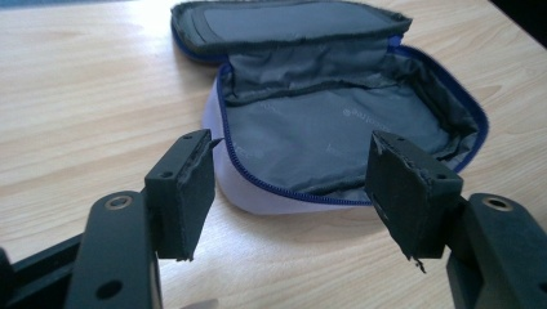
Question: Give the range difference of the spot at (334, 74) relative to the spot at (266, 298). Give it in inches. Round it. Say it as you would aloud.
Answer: four inches

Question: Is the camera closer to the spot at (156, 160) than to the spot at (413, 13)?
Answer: yep

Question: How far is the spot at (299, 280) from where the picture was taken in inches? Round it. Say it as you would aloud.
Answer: seven inches

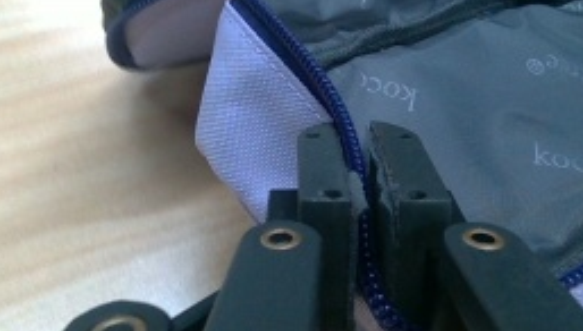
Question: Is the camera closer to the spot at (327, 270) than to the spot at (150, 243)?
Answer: yep

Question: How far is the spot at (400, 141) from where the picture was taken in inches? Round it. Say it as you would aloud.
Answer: four inches

